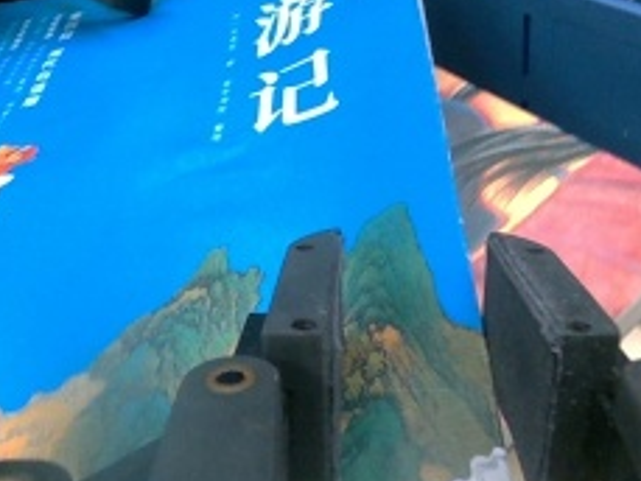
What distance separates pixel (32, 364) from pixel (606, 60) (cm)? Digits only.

17.7

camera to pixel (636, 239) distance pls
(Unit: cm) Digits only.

14.5

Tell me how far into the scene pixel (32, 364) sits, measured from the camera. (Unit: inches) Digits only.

5.5

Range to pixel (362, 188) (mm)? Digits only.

137

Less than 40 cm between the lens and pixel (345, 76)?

yep

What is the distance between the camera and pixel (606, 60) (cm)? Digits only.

17.9

